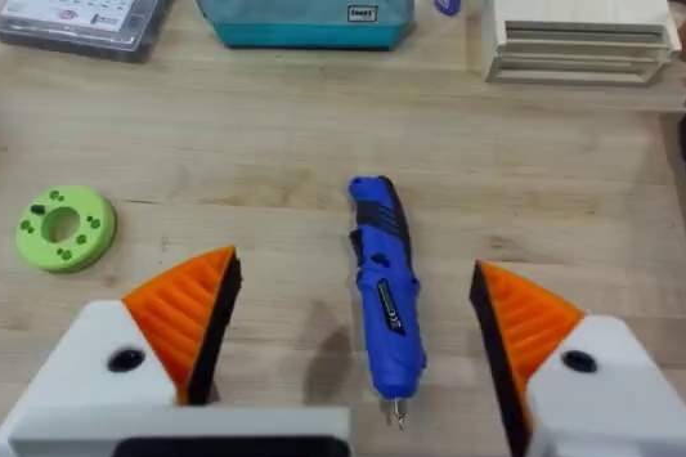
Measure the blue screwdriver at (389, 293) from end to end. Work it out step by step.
Real size ≈ 20.6 cm
Edge pixels: (372, 176), (405, 403)
Size in the image = sqrt((405 - 372)^2 + (403 - 176)^2) = 229 px
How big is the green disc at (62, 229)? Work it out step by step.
Real size ≈ 9.4 cm
Edge pixels: (17, 229), (115, 229)
Size in the image = 115 - 17 = 98 px
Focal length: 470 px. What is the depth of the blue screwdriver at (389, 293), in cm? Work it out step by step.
Distance = focal length * real size / size in the image = 470 * 20.6 / 229 = 42.3 cm
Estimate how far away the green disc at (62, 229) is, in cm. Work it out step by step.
Distance = focal length * real size / size in the image = 470 * 9.4 / 98 = 45.1 cm
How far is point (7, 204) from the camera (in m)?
0.492
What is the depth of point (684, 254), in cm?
45.8
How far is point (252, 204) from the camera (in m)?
0.487
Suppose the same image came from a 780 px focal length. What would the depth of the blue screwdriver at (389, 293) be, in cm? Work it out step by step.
Distance = focal length * real size / size in the image = 780 * 20.6 / 229 = 70.2 cm
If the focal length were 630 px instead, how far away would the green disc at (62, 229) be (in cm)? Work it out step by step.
Distance = focal length * real size / size in the image = 630 * 9.4 / 98 = 60.4 cm
